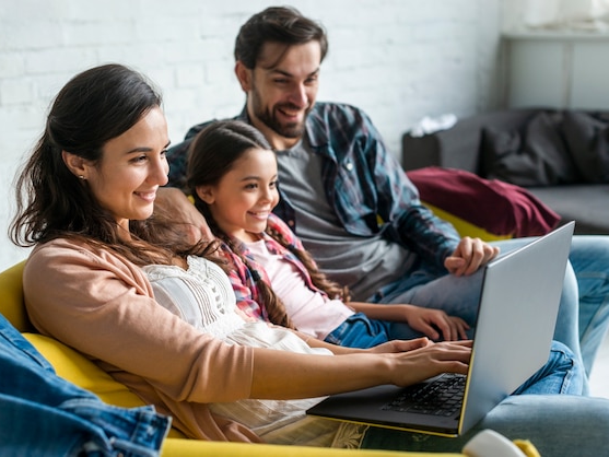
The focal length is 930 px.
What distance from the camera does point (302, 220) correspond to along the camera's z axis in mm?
2357

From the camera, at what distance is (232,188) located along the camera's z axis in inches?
77.3

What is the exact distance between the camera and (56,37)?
313cm

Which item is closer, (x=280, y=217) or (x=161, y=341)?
(x=161, y=341)

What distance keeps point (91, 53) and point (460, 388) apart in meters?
2.15

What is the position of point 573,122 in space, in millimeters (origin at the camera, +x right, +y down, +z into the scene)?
(1193, -468, 4157)

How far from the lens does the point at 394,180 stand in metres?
2.50

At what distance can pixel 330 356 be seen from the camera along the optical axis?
1500 mm

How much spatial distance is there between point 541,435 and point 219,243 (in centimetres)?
75

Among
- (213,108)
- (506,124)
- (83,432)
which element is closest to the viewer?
(83,432)

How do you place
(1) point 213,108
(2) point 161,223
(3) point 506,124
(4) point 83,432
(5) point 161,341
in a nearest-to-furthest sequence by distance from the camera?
(4) point 83,432 < (5) point 161,341 < (2) point 161,223 < (1) point 213,108 < (3) point 506,124

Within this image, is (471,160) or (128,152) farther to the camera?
(471,160)

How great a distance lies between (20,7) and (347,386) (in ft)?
6.79

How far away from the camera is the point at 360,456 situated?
1.15m

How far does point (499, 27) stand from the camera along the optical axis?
4846 millimetres

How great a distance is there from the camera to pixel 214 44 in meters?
3.58

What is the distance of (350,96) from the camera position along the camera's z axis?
4135 millimetres

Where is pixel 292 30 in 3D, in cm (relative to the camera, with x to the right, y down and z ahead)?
(-3, -49, 229)

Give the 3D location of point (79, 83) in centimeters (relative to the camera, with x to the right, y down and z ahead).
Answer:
(-38, -25, 158)

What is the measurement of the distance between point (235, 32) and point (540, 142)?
1.48m

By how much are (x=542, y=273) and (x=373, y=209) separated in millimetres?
977

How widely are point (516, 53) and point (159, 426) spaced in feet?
13.3

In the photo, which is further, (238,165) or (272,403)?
(238,165)
